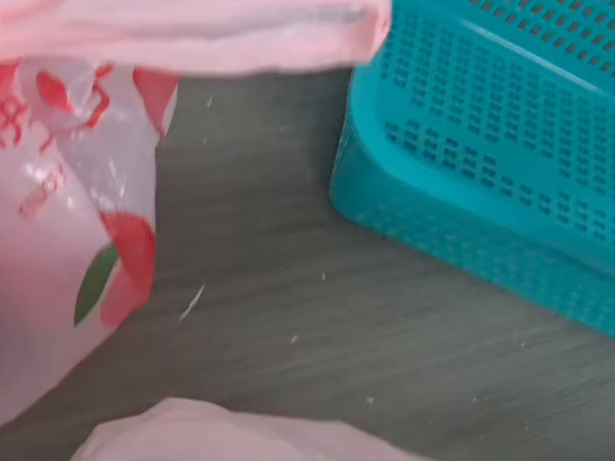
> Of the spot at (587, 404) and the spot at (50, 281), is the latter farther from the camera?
no
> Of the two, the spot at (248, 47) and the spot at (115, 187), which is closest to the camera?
the spot at (248, 47)
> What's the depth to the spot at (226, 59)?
19.0 centimetres
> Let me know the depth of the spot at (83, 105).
22.7 centimetres
